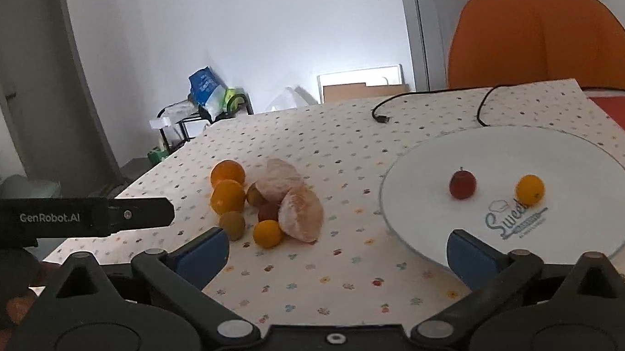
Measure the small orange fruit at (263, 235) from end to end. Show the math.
Physical size ≈ 2.6 cm
Edges: (253, 240), (280, 228)
Size in pixels = sqrt((280 - 253)^2 + (240 - 228)^2) = 30 px
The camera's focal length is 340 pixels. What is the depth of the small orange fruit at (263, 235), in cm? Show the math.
Distance = focal length * physical size / size in pixels = 340 * 2.6 / 30 = 29.5 cm
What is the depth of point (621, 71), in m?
0.532
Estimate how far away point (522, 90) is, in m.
0.488
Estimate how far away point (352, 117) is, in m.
0.537
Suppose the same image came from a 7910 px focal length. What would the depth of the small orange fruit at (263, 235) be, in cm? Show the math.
Distance = focal length * physical size / size in pixels = 7910 * 2.6 / 30 = 685.5 cm
